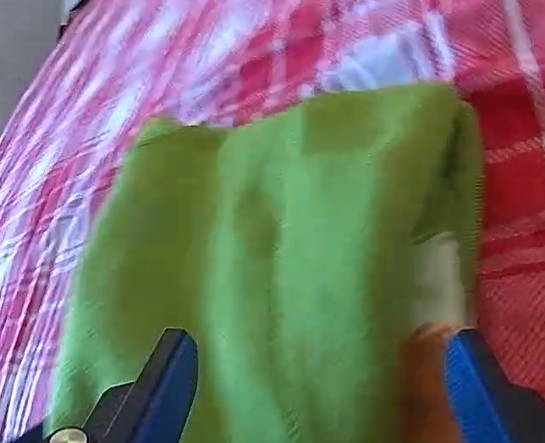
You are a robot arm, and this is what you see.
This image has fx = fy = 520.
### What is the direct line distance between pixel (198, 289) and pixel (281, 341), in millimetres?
That's roughly 59 millimetres.

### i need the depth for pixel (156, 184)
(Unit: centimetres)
Roughly 26.9 centimetres.

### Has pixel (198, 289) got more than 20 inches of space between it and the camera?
No

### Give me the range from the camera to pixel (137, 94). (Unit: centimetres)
Looks like 52.2 centimetres.

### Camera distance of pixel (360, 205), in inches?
Approximately 6.7 inches.

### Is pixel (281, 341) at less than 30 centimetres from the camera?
Yes

